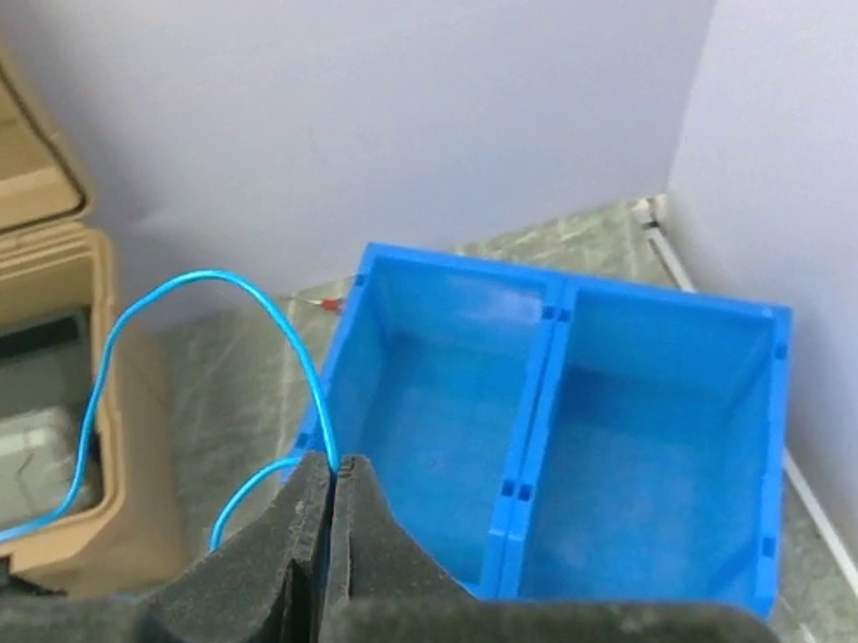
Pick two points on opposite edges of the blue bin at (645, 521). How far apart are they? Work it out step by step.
Real size ≈ 15.1 cm
Opposite edges: (531, 436), (782, 455)
Size in pixels = sqrt((782 - 531)^2 + (455 - 436)^2) = 252 px
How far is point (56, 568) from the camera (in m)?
0.443
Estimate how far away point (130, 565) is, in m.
0.528
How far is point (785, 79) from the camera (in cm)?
50.0
